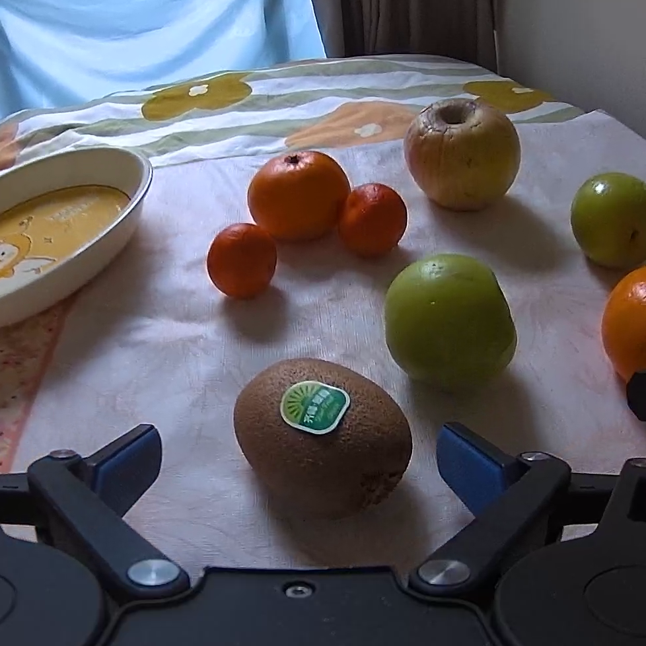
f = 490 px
**Which fits the blank to make this false, farther from or closer to: 'the kiwi is ___ the camera than the orange @ column 296, row 195'?**
farther from

**Reading the picture upward from its lower edge, which comes last, the orange @ column 296, row 195 or the kiwi?**
the orange

**Advising a photographer using on-camera flash on two matching objects: which risks being overexposed, the kiwi or the orange @ column 296, row 195?**
the kiwi

